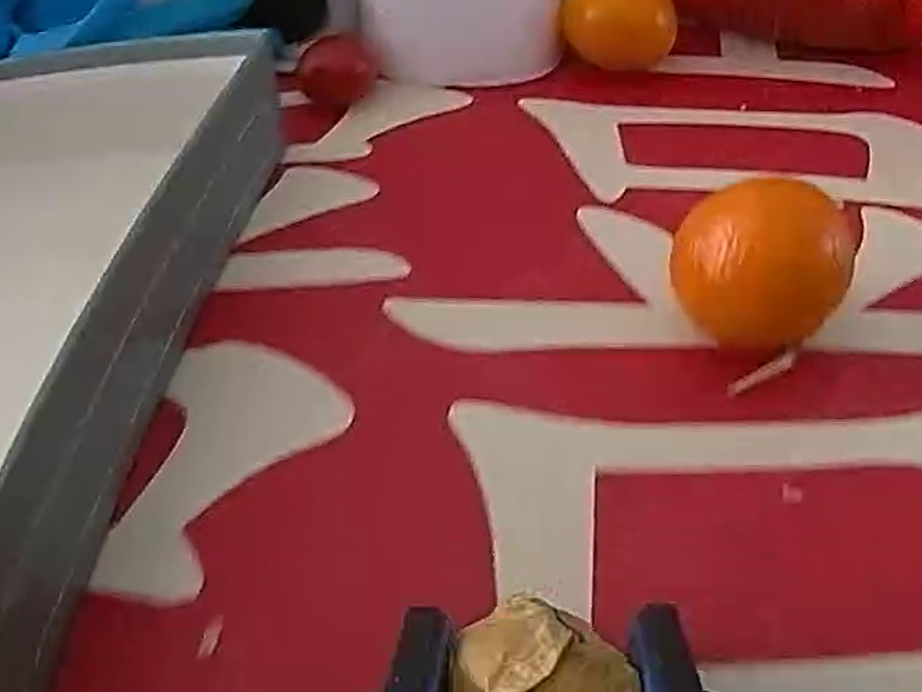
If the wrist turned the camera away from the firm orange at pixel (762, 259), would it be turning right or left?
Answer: Left
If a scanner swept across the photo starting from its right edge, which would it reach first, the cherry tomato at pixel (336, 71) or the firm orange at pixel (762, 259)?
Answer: The firm orange
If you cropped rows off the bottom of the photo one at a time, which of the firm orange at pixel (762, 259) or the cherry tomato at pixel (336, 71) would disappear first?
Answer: The firm orange
